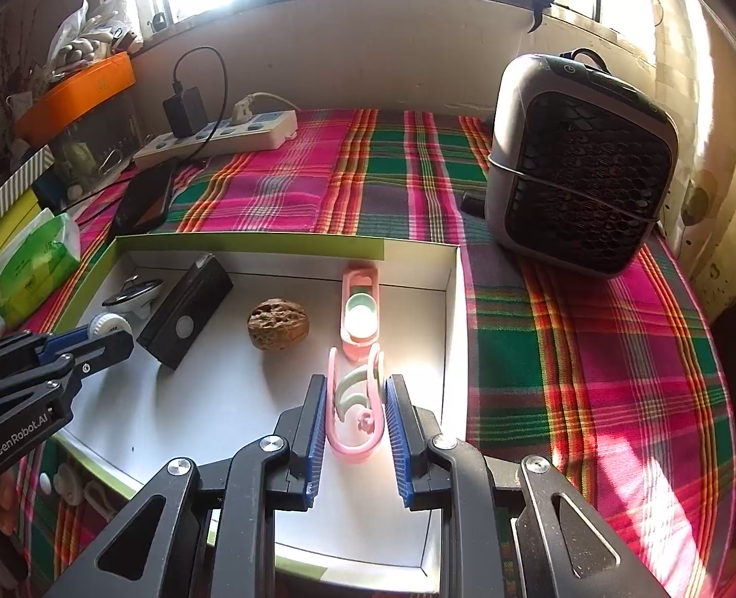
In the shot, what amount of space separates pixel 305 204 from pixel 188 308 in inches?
4.92

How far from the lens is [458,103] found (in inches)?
14.93

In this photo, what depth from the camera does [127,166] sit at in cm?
36.8

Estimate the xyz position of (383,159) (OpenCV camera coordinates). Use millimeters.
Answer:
(16, -136, 278)

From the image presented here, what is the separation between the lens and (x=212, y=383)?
0.458 feet

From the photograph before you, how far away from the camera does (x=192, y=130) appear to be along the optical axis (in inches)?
12.47

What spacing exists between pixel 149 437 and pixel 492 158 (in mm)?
247

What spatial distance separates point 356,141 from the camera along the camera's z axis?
30.9 cm

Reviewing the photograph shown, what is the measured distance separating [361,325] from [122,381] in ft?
0.495

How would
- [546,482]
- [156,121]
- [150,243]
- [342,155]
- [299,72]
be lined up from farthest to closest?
[156,121] → [299,72] → [342,155] → [150,243] → [546,482]

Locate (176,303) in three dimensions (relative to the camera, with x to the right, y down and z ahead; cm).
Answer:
(-10.0, 0.2, 13.9)

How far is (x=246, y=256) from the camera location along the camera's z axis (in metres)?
0.170

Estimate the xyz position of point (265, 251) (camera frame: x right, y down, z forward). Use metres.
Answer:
(-0.058, -0.027, 0.166)

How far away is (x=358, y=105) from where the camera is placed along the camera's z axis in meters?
0.406

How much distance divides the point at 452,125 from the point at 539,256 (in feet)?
0.850

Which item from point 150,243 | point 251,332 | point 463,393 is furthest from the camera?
point 150,243

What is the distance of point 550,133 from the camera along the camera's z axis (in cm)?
12.0

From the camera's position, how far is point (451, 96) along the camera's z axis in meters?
0.372

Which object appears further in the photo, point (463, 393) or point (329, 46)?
point (329, 46)

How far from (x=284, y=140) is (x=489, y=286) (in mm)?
286

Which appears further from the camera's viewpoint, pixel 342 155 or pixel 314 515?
pixel 342 155

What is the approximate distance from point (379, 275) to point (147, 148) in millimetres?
430
